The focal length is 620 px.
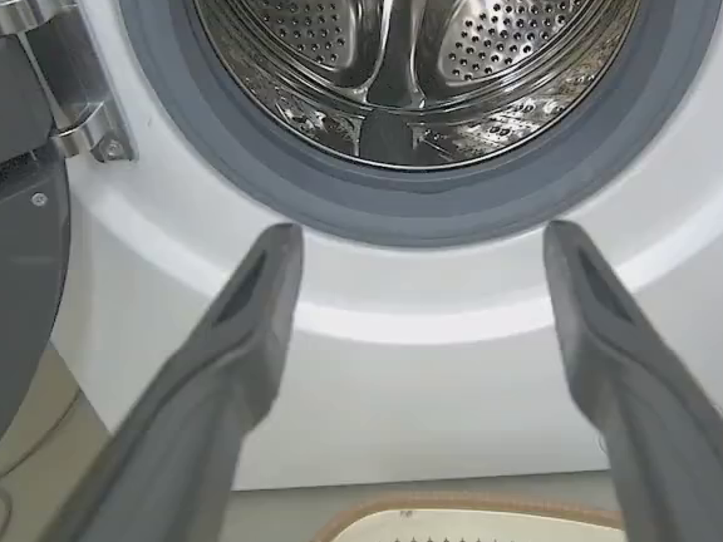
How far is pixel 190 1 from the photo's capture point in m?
0.370

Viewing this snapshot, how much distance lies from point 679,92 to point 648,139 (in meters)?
0.036

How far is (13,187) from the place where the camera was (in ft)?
1.154

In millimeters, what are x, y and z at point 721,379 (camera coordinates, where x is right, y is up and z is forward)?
(300, -93, 495)

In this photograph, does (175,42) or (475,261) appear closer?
(175,42)

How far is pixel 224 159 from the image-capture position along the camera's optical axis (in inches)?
16.12

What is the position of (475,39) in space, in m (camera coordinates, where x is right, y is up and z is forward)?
(0.136, 0.282, 0.718)

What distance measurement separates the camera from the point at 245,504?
26.38 inches

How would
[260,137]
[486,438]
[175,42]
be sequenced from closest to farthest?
[175,42]
[260,137]
[486,438]

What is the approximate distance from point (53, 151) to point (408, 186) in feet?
0.790

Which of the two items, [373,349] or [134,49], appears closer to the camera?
[134,49]

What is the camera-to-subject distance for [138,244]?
44.3cm

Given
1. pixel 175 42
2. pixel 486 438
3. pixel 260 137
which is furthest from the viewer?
pixel 486 438

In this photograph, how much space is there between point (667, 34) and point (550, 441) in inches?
14.90

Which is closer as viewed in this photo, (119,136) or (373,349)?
(119,136)

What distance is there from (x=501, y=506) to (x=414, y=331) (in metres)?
0.143

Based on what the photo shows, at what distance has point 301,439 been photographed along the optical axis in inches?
22.97

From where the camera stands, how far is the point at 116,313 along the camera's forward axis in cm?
48.4

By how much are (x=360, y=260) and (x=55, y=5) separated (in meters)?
0.247

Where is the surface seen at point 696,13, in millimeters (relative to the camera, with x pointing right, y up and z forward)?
(188, 145, 315)

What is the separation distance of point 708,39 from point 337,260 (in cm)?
28.7

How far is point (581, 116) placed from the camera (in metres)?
0.408

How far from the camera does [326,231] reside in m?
0.443
